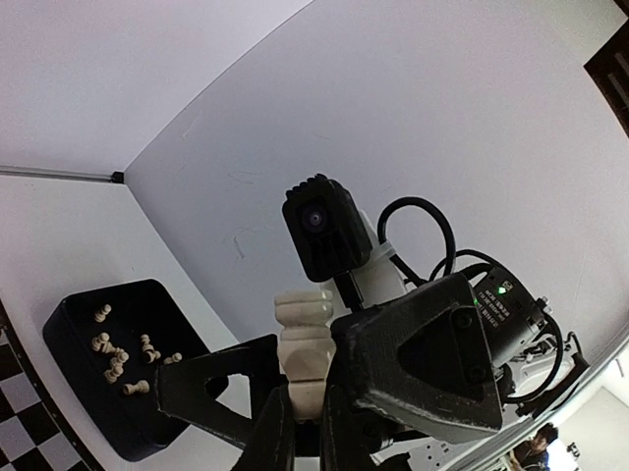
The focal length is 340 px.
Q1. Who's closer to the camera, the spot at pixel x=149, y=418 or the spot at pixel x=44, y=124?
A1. the spot at pixel x=149, y=418

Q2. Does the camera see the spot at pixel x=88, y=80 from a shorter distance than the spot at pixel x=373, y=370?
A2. no

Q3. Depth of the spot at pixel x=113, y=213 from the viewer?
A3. 541 mm

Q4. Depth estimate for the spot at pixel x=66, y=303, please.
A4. 278 mm

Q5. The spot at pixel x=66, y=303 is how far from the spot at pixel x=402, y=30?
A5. 712 mm

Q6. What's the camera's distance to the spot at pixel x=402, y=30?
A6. 572 mm

